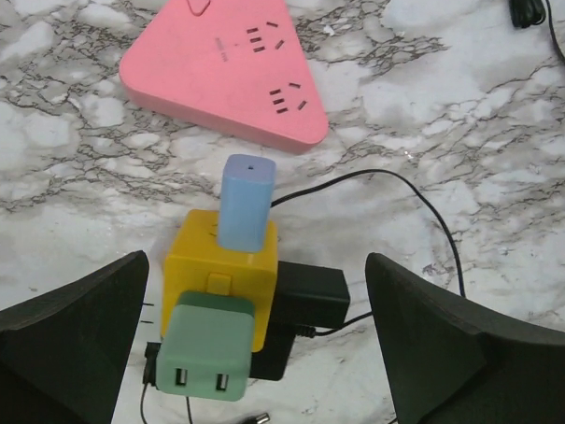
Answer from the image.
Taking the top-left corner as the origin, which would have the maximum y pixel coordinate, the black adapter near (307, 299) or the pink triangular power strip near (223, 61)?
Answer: the black adapter
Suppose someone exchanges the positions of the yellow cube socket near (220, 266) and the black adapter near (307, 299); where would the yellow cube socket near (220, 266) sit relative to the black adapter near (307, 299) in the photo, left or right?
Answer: right
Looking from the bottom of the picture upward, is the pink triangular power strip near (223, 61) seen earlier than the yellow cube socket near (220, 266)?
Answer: no
